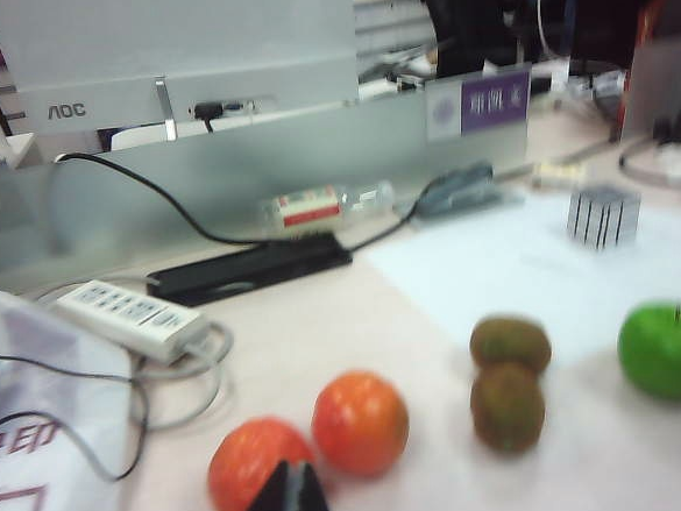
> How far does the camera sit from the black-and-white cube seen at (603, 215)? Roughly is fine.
65 centimetres
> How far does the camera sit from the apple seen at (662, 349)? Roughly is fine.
43 centimetres
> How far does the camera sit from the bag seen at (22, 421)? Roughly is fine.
46 centimetres
